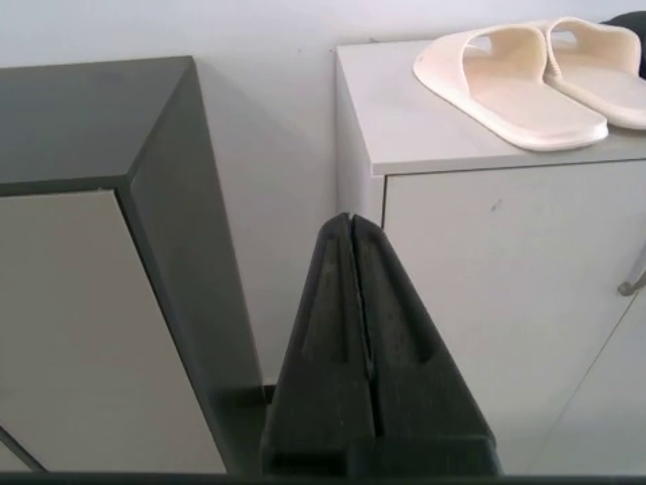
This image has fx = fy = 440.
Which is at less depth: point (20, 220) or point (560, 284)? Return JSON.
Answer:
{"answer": "point (20, 220)"}
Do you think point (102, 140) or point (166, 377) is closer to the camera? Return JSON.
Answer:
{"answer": "point (102, 140)"}
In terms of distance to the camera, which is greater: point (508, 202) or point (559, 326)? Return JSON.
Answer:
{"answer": "point (559, 326)"}
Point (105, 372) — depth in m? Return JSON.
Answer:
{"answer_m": 0.431}
